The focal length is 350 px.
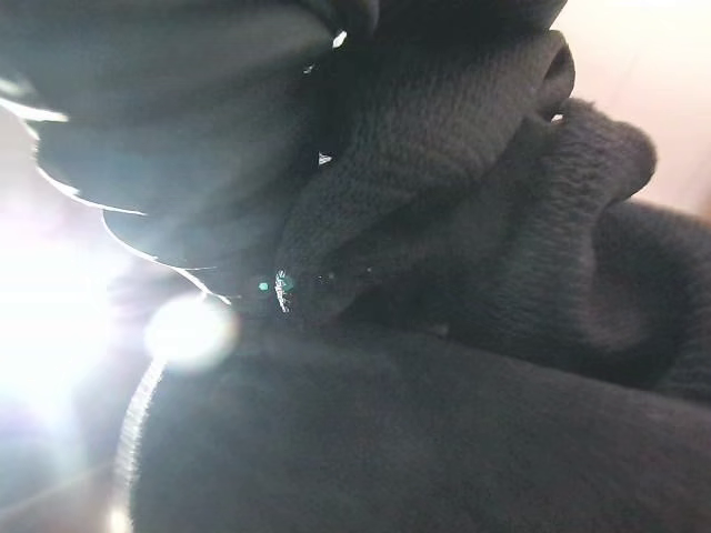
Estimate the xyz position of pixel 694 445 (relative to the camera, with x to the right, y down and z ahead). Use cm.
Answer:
(6.0, 2.7, 5.8)

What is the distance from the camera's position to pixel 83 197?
0.228 feet

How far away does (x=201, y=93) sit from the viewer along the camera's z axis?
0.177ft

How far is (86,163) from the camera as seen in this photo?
2.43 inches

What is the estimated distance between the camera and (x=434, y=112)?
0.05 m

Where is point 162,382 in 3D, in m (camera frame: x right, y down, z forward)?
(-0.041, 0.023, 0.082)

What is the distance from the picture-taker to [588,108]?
61mm

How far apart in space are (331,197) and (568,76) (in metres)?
0.05

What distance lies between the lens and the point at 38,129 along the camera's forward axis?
2.41 inches

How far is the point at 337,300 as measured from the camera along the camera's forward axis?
0.07 m

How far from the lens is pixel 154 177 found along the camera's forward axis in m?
0.06

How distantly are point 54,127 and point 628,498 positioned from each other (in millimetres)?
113

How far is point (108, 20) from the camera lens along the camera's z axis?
1.71 inches

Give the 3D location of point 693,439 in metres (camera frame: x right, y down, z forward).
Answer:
(0.060, 0.026, 0.058)

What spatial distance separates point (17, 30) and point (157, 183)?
0.084ft

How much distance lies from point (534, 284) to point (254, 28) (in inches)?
2.24

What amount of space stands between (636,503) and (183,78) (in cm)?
9.7
